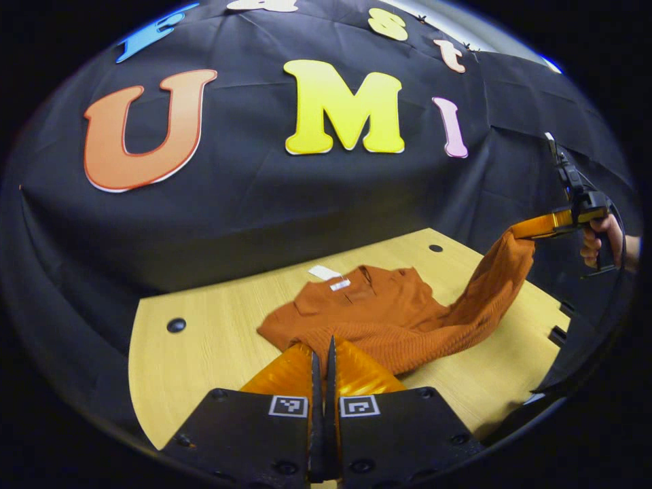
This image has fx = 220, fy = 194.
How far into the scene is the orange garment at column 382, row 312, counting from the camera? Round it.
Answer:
The orange garment at column 382, row 312 has a depth from the camera of 44 centimetres.
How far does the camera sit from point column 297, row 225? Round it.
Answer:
Looking through the camera, point column 297, row 225 is about 56 centimetres away.
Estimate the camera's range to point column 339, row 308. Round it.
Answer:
From where the picture was taken, point column 339, row 308 is about 47 centimetres away.
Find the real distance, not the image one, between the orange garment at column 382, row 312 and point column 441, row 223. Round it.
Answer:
In the real scene, the orange garment at column 382, row 312 and point column 441, row 223 are separated by 63 centimetres, point to point.
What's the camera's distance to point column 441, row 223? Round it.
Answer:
The estimated depth of point column 441, row 223 from the camera is 86 centimetres.
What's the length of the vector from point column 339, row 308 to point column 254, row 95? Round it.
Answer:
The segment joining point column 339, row 308 and point column 254, row 95 has a length of 58 centimetres.
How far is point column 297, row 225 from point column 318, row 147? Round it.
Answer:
The estimated distance from point column 318, row 147 to point column 297, row 225 is 23 centimetres.
